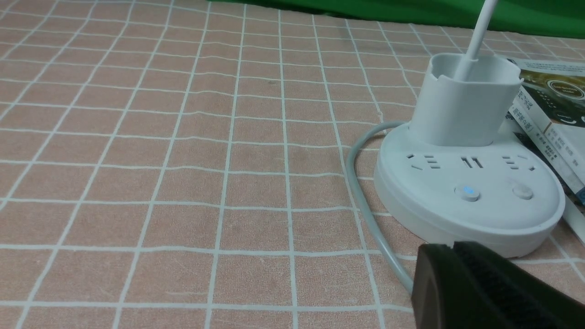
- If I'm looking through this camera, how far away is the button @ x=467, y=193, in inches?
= 11.2
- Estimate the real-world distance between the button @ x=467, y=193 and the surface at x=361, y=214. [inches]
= 2.9
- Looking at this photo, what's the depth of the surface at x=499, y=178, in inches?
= 12.0
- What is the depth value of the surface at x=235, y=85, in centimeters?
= 44.6
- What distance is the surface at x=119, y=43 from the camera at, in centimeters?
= 50.1
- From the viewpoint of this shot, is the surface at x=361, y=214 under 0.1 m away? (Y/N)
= N
